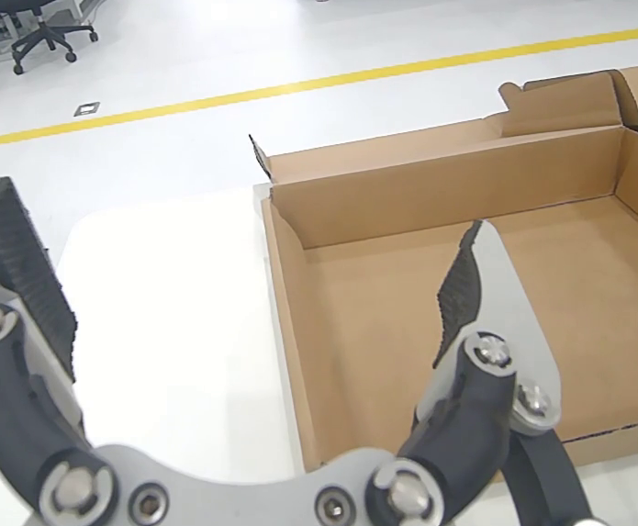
Guess how far the surface at (x=59, y=72) is from the lens.
a) 2.9 feet
b) 4.7 feet
c) 7.6 feet
d) 12.4 feet
c
Need depth of the surface at (x=500, y=12) from the camera.
a) 3.7 feet
b) 7.7 feet
b
Using depth, how far is the surface at (x=349, y=253) from the surface at (x=341, y=130)?
a) 21.8 feet
b) 4.7 feet
c) 10.1 feet
b
How far does the surface at (x=580, y=431) lie from the point of view of this shot?
a) 2.0 feet
b) 1.0 feet
b
Distance of the surface at (x=349, y=253) from the lens?
a) 1.3 feet
b) 0.7 feet
a
Compute the depth of the surface at (x=234, y=175) in camera coordinates.
a) 18.2 feet
b) 9.8 feet
c) 5.3 feet
c
Report the depth value at the surface at (x=575, y=382).
a) 1.7 feet
b) 1.0 feet
b
